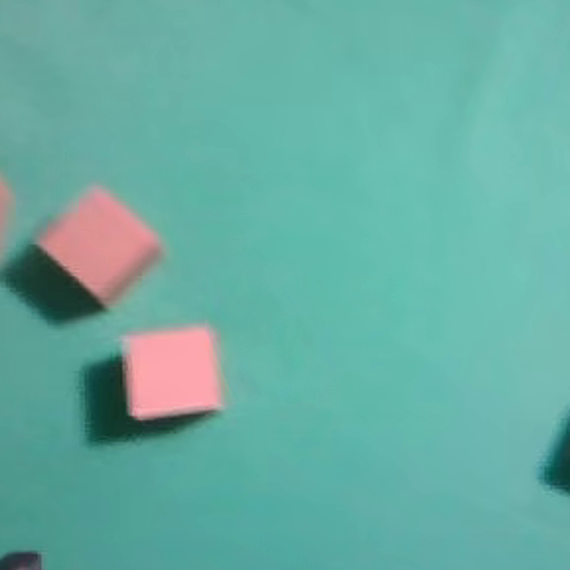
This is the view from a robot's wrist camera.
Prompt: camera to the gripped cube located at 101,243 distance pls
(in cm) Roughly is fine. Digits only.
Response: 35

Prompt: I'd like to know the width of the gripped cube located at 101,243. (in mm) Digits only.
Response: 33

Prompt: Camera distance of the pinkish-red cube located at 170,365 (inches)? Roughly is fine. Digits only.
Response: 13

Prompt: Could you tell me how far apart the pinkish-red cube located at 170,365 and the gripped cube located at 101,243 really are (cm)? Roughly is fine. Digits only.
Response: 5

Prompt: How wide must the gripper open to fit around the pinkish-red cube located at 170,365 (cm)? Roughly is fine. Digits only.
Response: 3

